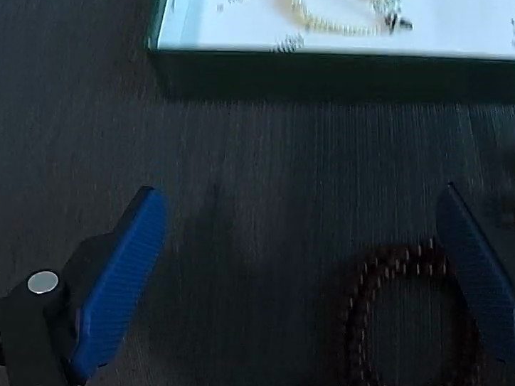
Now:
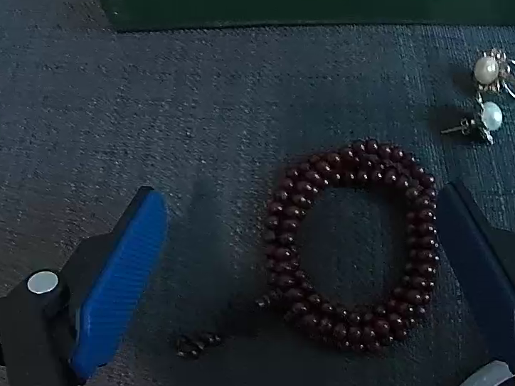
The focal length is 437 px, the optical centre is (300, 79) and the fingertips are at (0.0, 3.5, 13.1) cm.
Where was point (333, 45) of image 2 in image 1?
[394, 127]
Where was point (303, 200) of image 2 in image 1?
[374, 296]
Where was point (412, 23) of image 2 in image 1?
[470, 102]
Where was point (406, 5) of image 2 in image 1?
[464, 86]
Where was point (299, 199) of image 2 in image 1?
[370, 295]
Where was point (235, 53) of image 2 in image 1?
[297, 135]
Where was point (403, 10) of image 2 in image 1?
[461, 90]
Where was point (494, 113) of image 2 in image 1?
out of view
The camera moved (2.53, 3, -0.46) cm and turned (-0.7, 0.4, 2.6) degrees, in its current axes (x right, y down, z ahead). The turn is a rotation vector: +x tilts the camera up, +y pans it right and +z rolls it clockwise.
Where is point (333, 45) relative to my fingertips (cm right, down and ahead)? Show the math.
In image 1: (394, 127)
Lens distortion: small
Without the rotation = (394, 127) rotated by (0.7, -0.4, -2.6) degrees = (393, 117)
Parallax in y = 117 - 45 = 72 px
Pixels from centre = 117 - 79 = 38 px
Depth = (focal length · move down - pixels from centre · move ahead) / parallax = (437 · 3 - 38 · (-0.46)) / 72 = (1311 - (-17.48)) / 72 = 1328.48 / 72 = 18.5 cm
Right of the camera = (x - centre x) · depth / focal length = (333 - 300) · 18.5 / 437 = 1.4 cm
Down from the camera = (y - centre y) · depth / focal length = (45 - 79) · 18.5 / 437 = -1.4 cm
Offset = (right, down, depth) - fingertips = (1.4, -1.4, 18.5) - (0.0, 3.5, 13.1) = (1.4, -4.9, 5.4) cm
Would closing now pinch that exact spot? no
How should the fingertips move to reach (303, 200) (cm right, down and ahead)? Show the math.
In image 1: (374, 296)
Lens distortion: too large to triangulate
Estimated depth ≈ 13.8 cm
Right of the camera = (x - centre x) · depth / focal length = (303 - 300) · 13.8 / 437 = 0.1 cm
Down from the camera = (y - centre y) · depth / focal length = (200 - 79) · 13.8 / 437 = 3.8 cm
Offset = (right, down, depth) - fingertips = (0.1, 3.8, 13.8) - (0.0, 3.5, 13.1) = (0.1, 0.3, 0.7) cm
Would closing now pinch that exact spot? maybe
